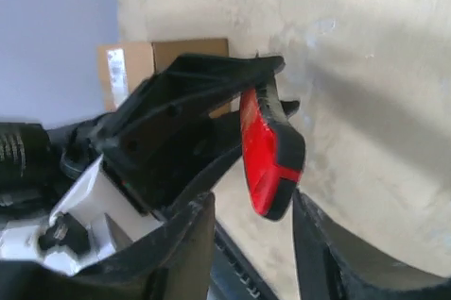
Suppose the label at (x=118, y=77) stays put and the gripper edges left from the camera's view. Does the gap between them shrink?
yes
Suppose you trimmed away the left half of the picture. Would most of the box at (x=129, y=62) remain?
no
